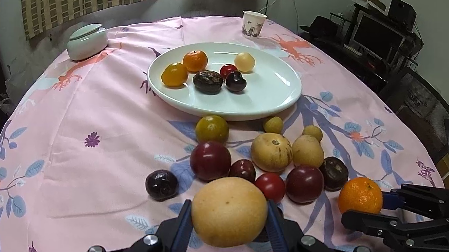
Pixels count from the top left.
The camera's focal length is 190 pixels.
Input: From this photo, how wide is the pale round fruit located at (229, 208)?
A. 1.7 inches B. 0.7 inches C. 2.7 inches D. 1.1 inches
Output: A
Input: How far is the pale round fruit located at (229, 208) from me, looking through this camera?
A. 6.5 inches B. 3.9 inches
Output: B
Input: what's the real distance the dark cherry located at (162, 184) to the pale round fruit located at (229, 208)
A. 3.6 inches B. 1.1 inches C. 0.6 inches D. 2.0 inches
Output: A
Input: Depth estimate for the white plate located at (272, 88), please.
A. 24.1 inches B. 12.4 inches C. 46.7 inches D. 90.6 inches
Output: B
